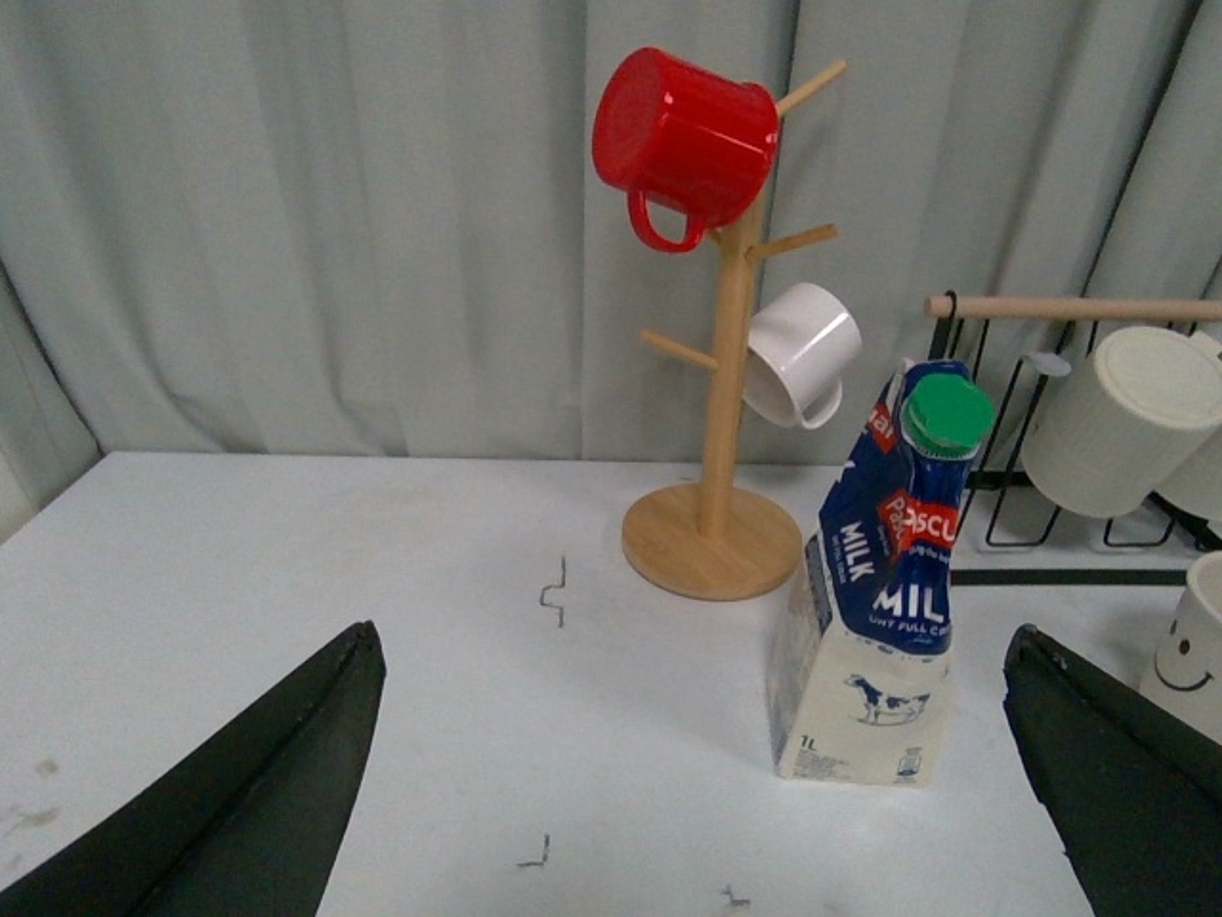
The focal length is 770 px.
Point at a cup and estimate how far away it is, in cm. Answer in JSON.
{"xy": [684, 134], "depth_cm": 34.9}
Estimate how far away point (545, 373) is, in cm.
57.6
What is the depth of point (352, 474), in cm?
61.9
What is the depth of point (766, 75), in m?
0.455
